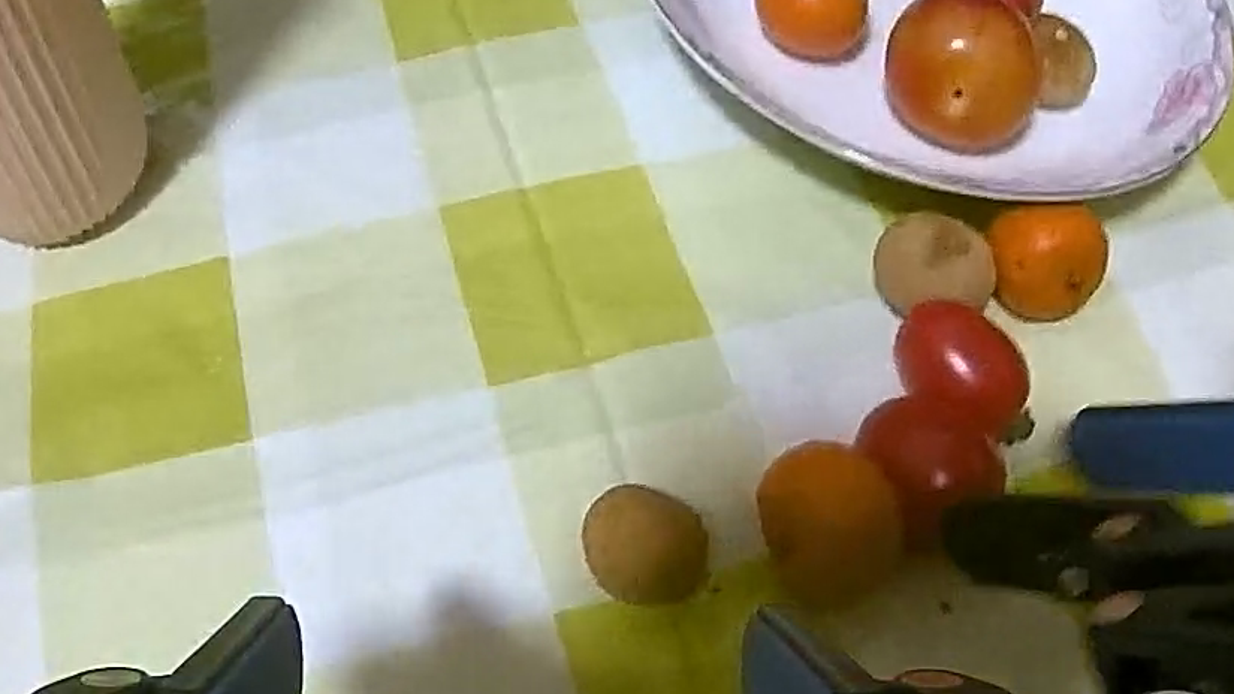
With x set to the brown fruit @ column 645, row 542's center column, would img[:, :x] contain the red tomato @ column 961, row 359's center? no
If the items were numbered upward starting from the bottom of the picture, which of the red tomato @ column 961, row 359 or the brown fruit @ column 645, row 542 gets the smaller number? the brown fruit
Trimming the image from the bottom edge upward, which of the brown fruit @ column 645, row 542 or the red tomato @ column 961, row 359 stays visible longer? the red tomato
Starting at the brown fruit @ column 645, row 542 in the picture, which direction, left or right, leads horizontally to the red tomato @ column 961, row 359? right
